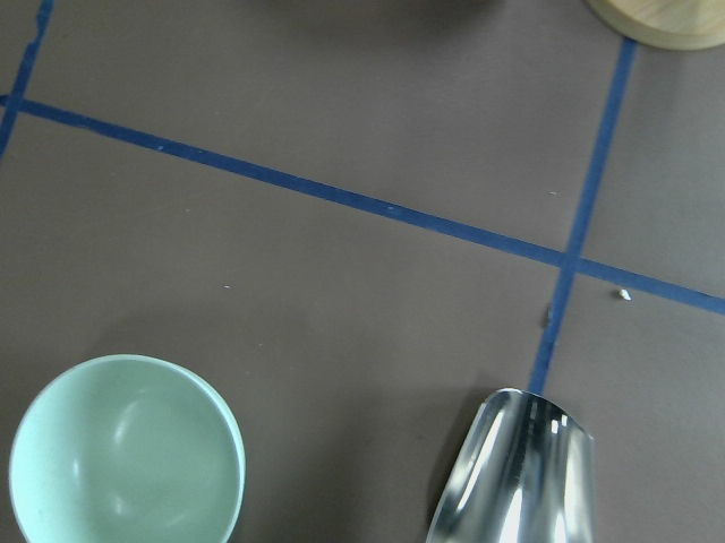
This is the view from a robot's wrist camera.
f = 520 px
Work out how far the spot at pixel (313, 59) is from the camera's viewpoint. Estimated at 36.4 cm.
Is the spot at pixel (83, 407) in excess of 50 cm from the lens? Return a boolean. false
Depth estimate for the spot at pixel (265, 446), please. Its depth is about 34.7 cm.
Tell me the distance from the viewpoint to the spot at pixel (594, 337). That's 34.2 cm.
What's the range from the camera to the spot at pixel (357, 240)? The depth is 35.3 cm.
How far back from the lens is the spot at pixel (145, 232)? About 36.0 cm.
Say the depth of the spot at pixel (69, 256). I'd estimate 36.1 cm.
